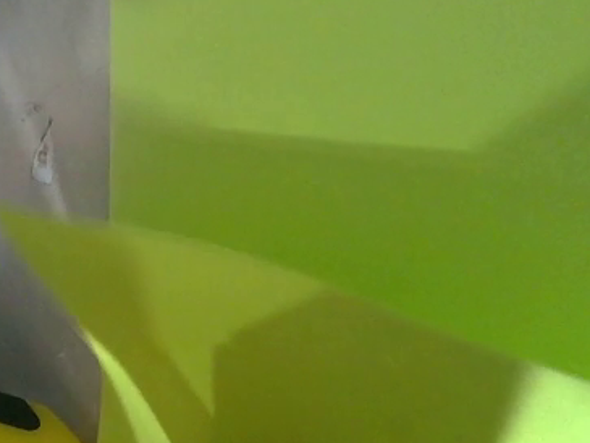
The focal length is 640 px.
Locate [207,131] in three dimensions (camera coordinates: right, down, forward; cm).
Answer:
(-1.1, -1.1, 7.8)

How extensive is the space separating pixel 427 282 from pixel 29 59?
0.069m

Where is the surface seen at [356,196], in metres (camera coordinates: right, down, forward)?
(0.006, -0.003, 0.070)

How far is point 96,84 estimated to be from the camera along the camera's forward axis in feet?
0.291

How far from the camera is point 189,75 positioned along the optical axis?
3.08 inches

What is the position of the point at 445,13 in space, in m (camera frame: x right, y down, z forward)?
(0.013, -0.019, 0.061)

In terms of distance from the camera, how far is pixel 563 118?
5.8cm

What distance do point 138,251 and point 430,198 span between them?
0.041 metres

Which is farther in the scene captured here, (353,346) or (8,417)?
(8,417)

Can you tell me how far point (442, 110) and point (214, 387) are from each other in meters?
0.046

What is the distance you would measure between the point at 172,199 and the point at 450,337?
1.57 inches

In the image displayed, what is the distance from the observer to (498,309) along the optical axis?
65mm

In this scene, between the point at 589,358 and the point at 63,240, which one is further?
the point at 63,240

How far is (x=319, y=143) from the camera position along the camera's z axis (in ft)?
0.233

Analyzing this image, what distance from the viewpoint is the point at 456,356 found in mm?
65

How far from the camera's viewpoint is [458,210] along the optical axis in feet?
0.211

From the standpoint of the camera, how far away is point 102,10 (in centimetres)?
8.5

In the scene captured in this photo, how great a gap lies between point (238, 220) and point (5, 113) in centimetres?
5.1

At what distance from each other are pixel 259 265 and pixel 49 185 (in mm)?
45

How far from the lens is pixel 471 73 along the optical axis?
0.200 ft

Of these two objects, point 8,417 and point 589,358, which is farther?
point 8,417
